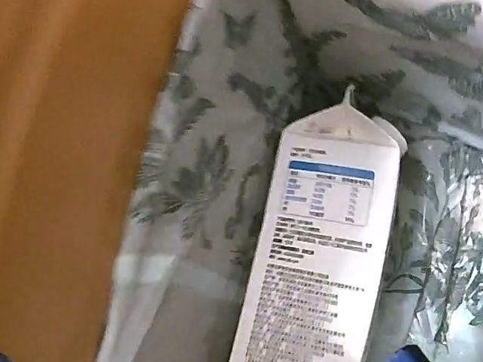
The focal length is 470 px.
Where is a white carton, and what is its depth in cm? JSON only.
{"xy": [324, 236], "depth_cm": 25.2}
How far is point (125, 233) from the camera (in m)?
0.185
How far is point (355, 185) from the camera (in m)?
0.250
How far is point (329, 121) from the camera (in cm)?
26.1
